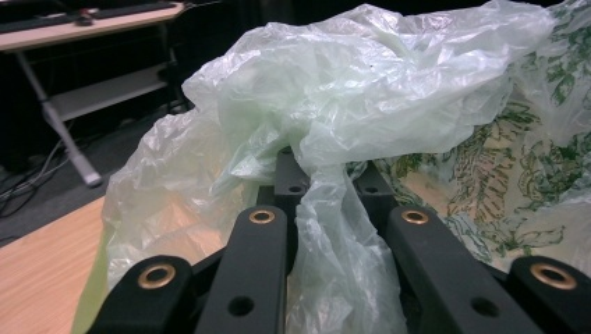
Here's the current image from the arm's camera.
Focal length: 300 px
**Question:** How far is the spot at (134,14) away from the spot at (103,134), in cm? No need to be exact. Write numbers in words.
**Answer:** eighty-three centimetres

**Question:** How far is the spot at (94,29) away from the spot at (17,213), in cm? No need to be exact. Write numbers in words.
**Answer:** ninety-six centimetres

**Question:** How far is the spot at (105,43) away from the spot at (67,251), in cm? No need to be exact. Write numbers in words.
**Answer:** one hundred eighty-four centimetres

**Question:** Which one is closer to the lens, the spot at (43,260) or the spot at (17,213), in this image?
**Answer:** the spot at (43,260)

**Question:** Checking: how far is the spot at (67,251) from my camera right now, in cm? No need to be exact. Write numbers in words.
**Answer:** forty-two centimetres

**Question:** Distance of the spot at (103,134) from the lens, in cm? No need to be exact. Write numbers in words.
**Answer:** two hundred centimetres

